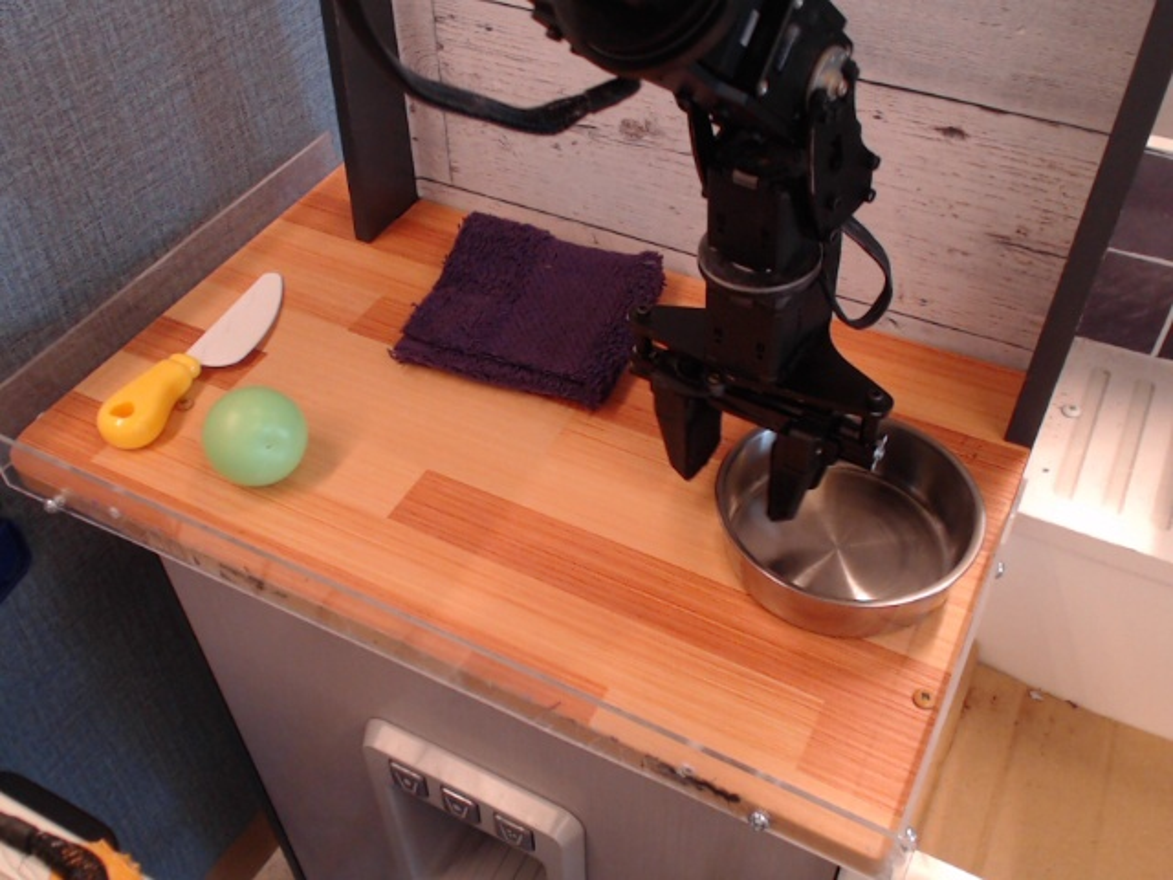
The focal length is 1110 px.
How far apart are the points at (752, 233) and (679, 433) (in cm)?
10.1
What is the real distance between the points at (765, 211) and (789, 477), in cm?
10.7
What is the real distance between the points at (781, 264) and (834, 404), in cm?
5.6
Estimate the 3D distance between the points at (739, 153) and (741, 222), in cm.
2.1
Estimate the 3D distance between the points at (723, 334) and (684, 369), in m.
0.035
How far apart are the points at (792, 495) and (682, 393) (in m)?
0.055
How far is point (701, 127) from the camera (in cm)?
33.7
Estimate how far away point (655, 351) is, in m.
0.425
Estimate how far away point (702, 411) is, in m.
0.430
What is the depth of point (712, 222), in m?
0.351
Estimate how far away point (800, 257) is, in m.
0.355
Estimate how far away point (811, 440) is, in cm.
38.4
